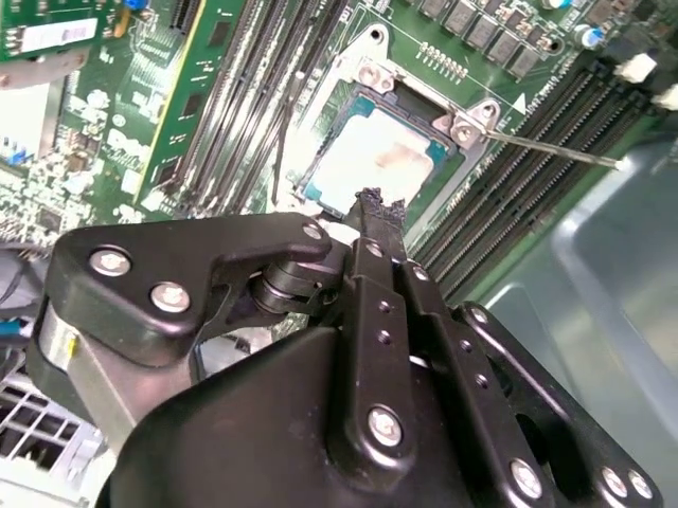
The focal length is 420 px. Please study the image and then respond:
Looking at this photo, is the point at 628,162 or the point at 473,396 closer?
the point at 473,396

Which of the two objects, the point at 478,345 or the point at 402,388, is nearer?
the point at 402,388

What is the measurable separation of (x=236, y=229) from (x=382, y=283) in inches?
1.50

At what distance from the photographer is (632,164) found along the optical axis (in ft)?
0.593

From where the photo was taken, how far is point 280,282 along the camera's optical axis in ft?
0.352

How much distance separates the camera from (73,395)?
0.254ft

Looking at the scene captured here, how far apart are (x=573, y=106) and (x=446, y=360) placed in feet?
0.456

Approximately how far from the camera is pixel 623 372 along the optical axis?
5.56 inches

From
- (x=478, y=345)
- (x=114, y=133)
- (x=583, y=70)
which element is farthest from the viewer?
(x=114, y=133)

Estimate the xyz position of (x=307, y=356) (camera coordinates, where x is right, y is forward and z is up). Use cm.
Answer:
(-0.5, 7.8, -1.9)

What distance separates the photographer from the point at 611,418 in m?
0.137

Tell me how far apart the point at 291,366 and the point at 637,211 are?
0.166m

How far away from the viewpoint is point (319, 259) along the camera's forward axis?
0.111 meters

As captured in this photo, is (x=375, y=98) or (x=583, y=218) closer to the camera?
(x=375, y=98)

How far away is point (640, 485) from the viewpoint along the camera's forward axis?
0.266 ft

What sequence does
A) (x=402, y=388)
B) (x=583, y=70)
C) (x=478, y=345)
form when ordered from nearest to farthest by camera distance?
(x=402, y=388), (x=478, y=345), (x=583, y=70)

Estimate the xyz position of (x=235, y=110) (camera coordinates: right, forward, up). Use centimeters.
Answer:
(-4.4, 18.0, 6.1)

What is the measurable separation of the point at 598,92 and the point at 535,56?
3.2cm

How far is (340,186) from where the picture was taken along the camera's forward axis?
0.629 feet

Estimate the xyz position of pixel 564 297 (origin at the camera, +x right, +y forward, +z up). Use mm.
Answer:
(98, 180, -20)

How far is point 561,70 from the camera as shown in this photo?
0.166 m

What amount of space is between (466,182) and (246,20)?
0.115m

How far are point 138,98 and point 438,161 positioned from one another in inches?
5.29
